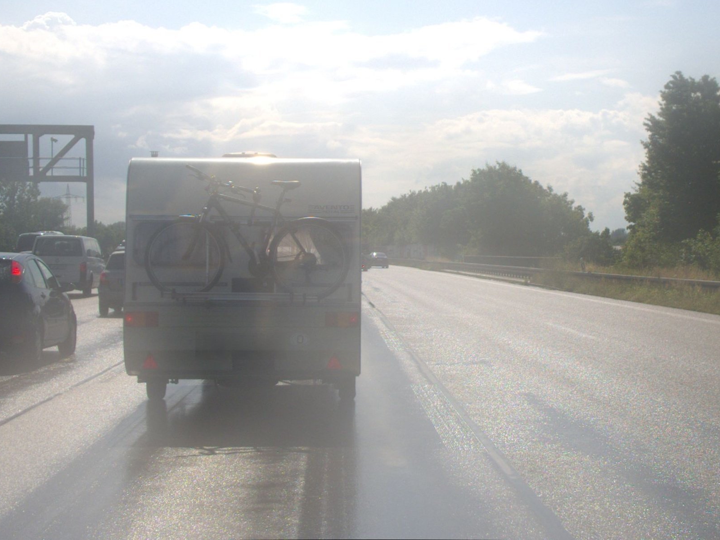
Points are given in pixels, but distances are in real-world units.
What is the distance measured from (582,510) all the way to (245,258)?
5.29 metres

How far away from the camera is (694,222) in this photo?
61.3m

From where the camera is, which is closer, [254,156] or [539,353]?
[254,156]

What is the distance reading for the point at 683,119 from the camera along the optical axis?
63.0 metres

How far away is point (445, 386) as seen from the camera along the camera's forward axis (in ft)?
57.1

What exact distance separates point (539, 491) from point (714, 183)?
5552 cm

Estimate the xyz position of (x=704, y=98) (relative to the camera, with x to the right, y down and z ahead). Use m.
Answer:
(13.98, -6.90, 62.61)

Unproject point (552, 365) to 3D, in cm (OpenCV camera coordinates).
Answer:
(262, 129, 2101)

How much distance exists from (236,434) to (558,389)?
487cm

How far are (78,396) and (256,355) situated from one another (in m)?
3.04

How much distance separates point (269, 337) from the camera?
1360cm

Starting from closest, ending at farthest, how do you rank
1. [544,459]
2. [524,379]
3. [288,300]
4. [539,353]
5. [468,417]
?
[544,459] → [288,300] → [468,417] → [524,379] → [539,353]

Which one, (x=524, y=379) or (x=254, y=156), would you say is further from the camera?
(x=524, y=379)

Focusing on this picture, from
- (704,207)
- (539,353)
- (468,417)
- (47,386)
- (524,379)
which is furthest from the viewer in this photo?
(704,207)

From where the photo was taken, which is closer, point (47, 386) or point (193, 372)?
point (193, 372)

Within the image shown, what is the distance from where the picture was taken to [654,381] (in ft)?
60.1

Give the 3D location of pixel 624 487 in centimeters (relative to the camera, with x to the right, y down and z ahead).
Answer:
(171, 139, 997)

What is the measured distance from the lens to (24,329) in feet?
62.3

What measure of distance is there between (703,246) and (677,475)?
1875 inches

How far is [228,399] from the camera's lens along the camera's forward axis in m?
14.0

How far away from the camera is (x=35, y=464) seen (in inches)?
426

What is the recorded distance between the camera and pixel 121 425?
1354 centimetres

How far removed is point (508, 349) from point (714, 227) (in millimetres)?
38792
